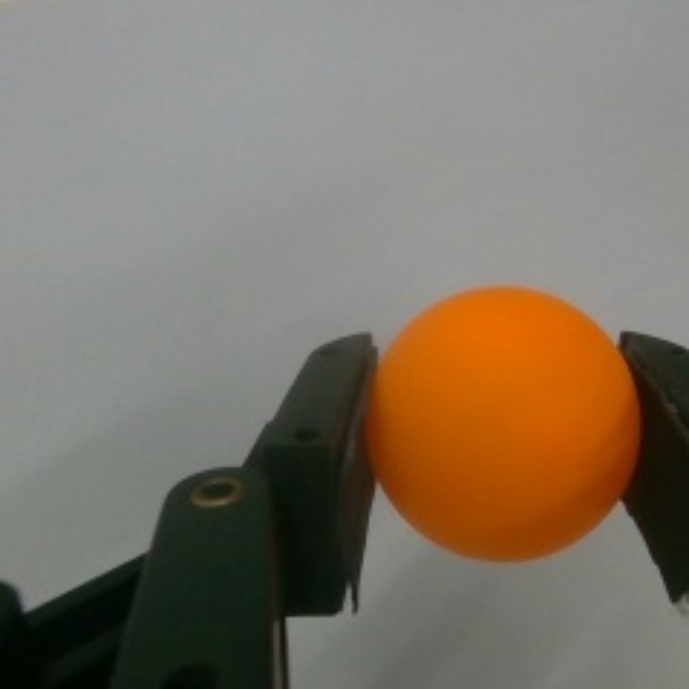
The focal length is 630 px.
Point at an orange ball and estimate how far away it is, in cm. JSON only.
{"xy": [505, 399], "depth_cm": 7.0}
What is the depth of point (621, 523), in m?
0.174
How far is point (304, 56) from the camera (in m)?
0.271
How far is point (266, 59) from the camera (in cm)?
26.5
